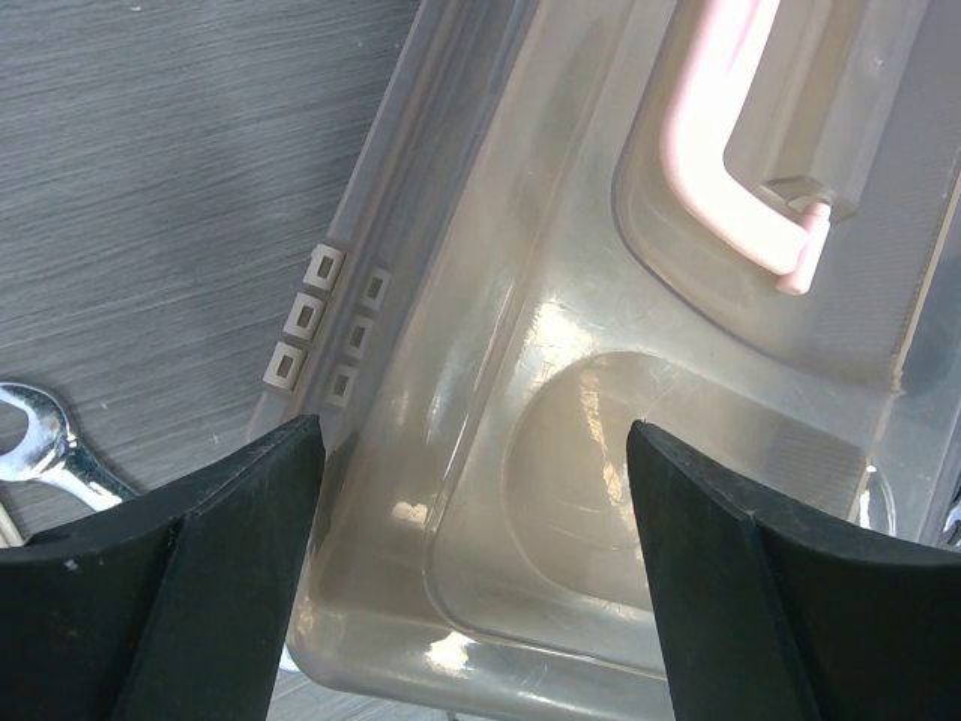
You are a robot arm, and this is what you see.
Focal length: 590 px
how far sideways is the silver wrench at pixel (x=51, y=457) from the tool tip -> 20.9 centimetres to the left, roughly.
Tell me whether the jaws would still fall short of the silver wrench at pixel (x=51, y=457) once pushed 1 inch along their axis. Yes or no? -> yes
